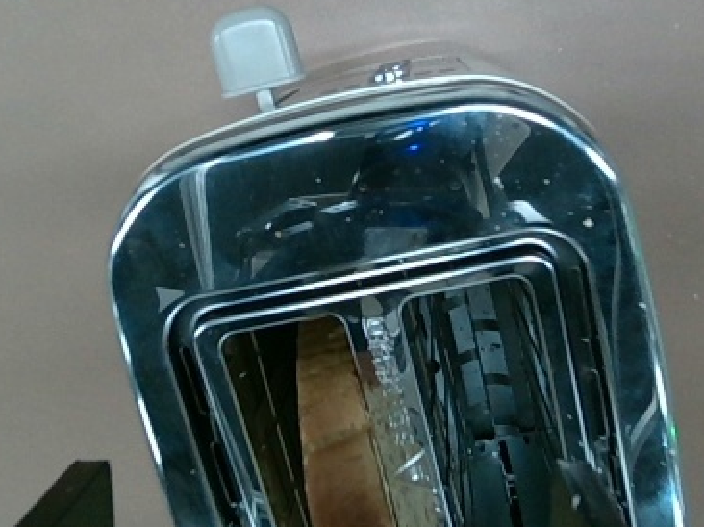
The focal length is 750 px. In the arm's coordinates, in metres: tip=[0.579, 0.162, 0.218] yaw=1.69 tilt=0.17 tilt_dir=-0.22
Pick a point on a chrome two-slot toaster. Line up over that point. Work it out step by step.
Chrome two-slot toaster: pixel (385, 306)
Going straight down, the gripper lands at: (351, 388)
Offset right in the picture ≈ 0.008 m
Offset up in the picture ≈ 0.020 m
Picture right, in the arm's axes = (cos(yaw), sin(yaw)) = (cos(1.69), sin(1.69)) = (-0.119, 0.993)
Picture up, in the arm's axes = (-sin(yaw), cos(yaw)) = (-0.993, -0.119)
Move = offset right × picture right + offset up × picture up = 0.008 × (-0.119, 0.993) + 0.020 × (-0.993, -0.119) = (-0.021, 0.006) m
Target = tip + move = (0.579, 0.162) + (-0.021, 0.006) = (0.558, 0.168) m
Length of the move = √((-0.021)² + 0.006²) = 0.022 m
Already lined up (within 0.02 m)? 0.022 ≥ 0.02, so no
